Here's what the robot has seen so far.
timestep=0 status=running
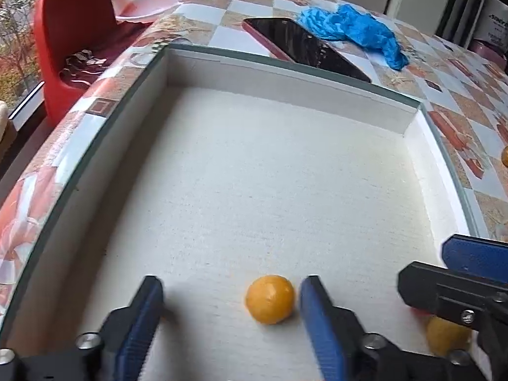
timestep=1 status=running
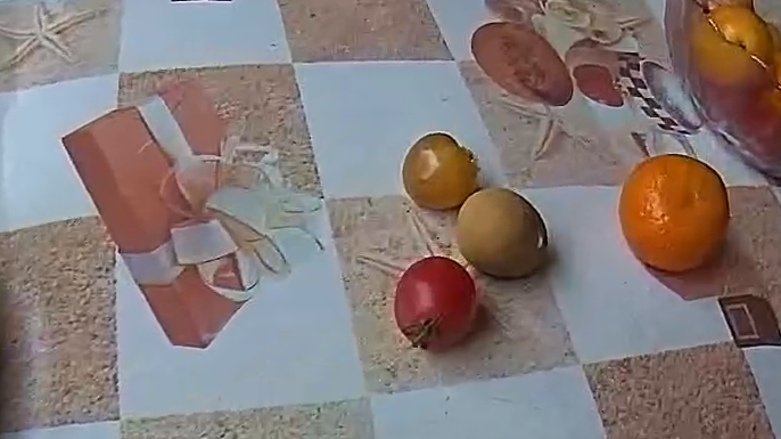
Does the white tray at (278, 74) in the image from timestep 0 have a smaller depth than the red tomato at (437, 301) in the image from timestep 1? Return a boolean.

false

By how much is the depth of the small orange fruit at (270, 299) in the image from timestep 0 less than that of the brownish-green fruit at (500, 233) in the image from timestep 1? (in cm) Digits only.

7.2

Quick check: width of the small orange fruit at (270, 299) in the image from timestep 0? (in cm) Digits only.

2.1

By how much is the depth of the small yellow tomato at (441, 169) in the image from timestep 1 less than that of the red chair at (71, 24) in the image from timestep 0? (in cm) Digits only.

44.5

